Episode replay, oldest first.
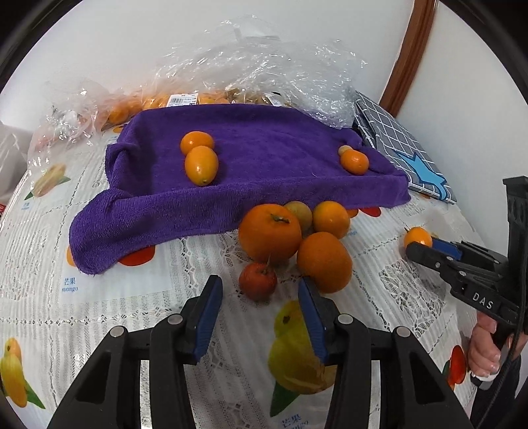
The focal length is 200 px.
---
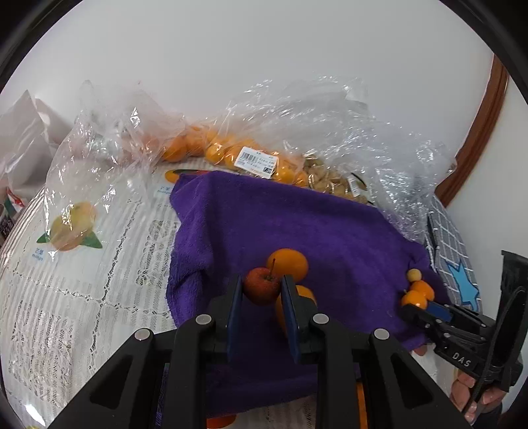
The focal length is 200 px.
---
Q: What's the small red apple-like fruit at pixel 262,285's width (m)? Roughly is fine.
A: 0.02 m
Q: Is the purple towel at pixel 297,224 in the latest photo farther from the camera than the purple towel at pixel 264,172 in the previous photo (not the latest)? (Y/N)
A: Y
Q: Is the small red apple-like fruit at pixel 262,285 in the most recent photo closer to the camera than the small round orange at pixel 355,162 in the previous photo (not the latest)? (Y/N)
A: Y
